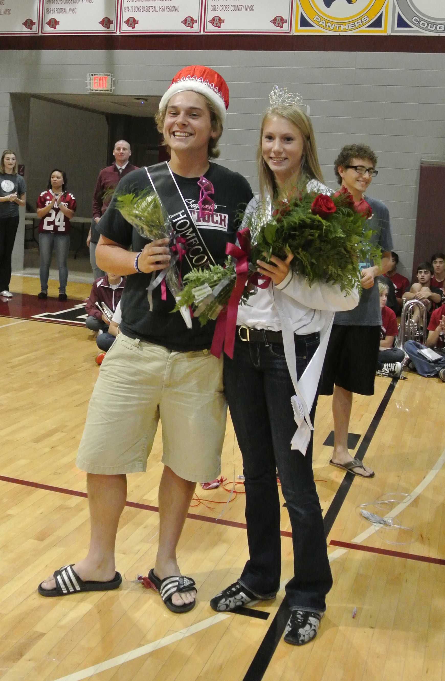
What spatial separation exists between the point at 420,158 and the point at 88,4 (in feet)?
16.2

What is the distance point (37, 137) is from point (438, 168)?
28.9 ft

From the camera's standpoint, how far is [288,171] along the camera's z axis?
2.18 meters

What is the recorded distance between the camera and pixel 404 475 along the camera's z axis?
150 inches

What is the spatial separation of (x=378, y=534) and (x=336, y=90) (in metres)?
6.76

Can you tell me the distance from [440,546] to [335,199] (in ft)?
5.64

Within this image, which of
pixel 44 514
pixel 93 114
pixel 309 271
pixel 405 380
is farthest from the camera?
pixel 93 114

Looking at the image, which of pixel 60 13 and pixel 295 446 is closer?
pixel 295 446

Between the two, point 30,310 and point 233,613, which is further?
point 30,310

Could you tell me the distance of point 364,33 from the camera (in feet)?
27.3

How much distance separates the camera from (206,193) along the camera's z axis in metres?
2.20

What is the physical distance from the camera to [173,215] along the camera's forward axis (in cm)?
217

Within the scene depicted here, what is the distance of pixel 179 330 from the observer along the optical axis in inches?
88.4

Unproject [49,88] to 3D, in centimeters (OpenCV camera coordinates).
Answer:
(-246, -358, 990)

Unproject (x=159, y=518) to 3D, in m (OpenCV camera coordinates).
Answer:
(-0.22, 0.63, 2.47)

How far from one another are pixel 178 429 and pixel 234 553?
2.52 ft

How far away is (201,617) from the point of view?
2324 mm

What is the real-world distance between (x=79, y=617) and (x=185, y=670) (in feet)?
1.39

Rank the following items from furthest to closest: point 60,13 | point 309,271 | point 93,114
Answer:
point 93,114 > point 60,13 > point 309,271

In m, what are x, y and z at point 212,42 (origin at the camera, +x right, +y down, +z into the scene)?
(-0.13, -3.84, 8.97)

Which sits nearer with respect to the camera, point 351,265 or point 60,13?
point 351,265

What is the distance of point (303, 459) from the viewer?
219 cm

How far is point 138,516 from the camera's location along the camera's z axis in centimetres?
308
